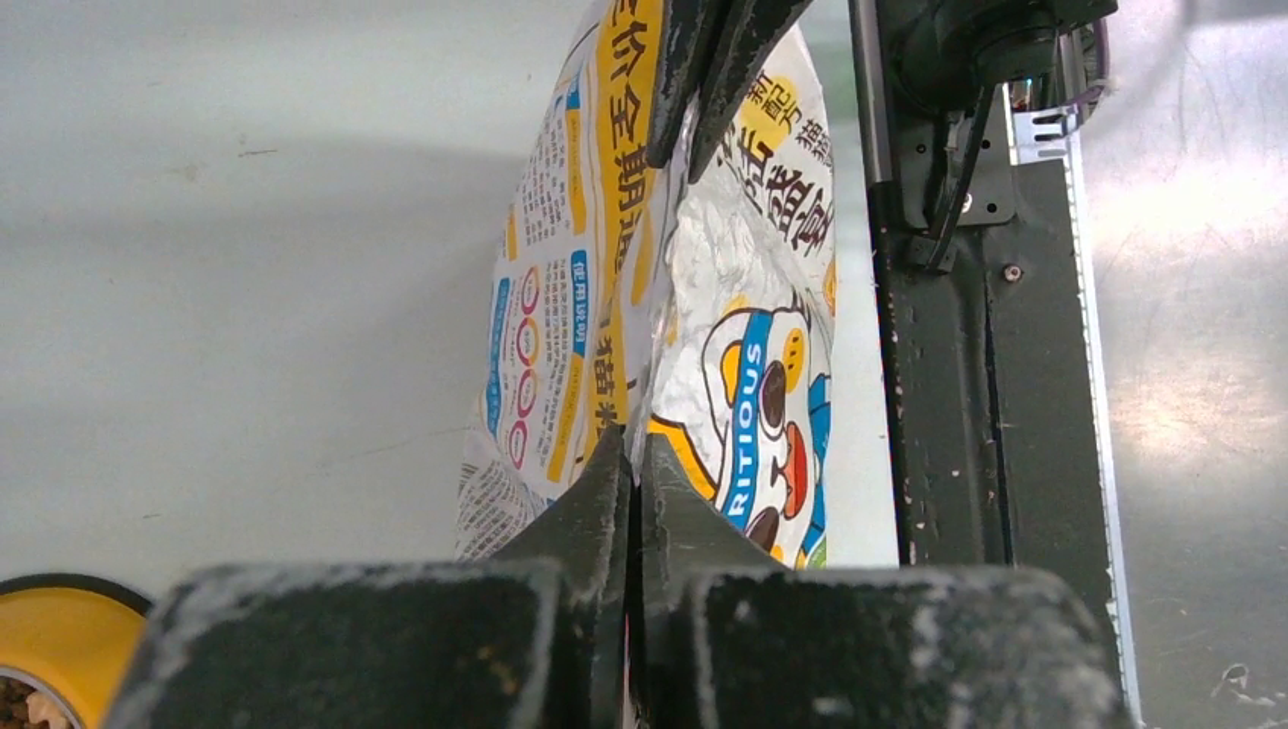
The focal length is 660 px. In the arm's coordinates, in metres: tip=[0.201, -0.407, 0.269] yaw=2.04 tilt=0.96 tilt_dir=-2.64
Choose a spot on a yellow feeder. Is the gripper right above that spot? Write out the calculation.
Yellow feeder: at (73, 621)
Where the gripper would land: (657, 427)
Error right in the picture: about -0.345 m
Error up in the picture: about -0.115 m
Picture right, in the arm's axes = (cos(yaw), sin(yaw)) = (cos(2.04), sin(2.04)) = (-0.452, 0.892)
Picture up, in the arm's axes = (-sin(yaw), cos(yaw)) = (-0.892, -0.452)
Move = error right * picture right + error up * picture up = -0.345 * (-0.452, 0.892) + (-0.115) * (-0.892, -0.452) = (0.259, -0.256) m
Target = tip + move = (0.201, -0.407) + (0.259, -0.256) = (0.460, -0.663) m
Distance to move = sqrt(0.259^2 + (-0.256)^2) = 0.364 m
Lined up (within 0.02 m)? 0.364 >= 0.02, so no
